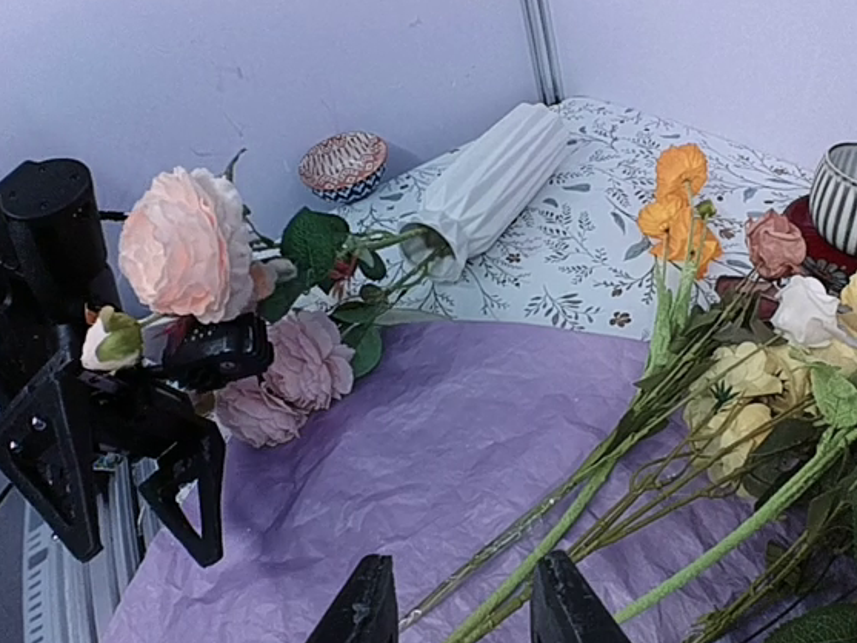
Input: In the gripper frame, what is the left/right and up/down move toward the pink flower seen at (185,254)?
Output: Left: 4.8 in / up: 0.7 in
Input: Along the approach axis only, how far from the fingertips to the pink flower seen at (185,254)?
Output: Roughly 5.5 in
